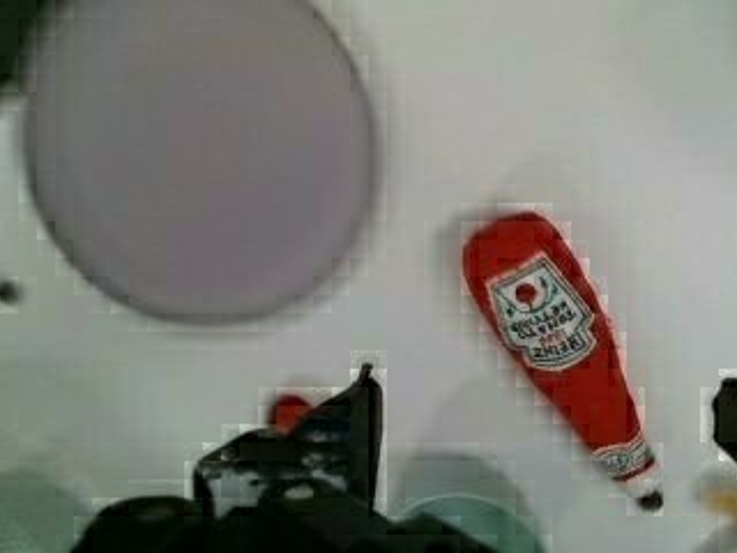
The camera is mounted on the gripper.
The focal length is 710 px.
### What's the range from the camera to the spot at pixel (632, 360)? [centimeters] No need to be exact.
I'd estimate 47 cm.

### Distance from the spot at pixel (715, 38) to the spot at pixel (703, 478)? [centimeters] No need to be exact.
The distance is about 29 cm.

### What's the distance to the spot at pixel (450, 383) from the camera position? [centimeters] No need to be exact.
Around 47 cm.

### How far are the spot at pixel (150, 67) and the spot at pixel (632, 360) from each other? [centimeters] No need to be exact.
Roughly 36 cm.

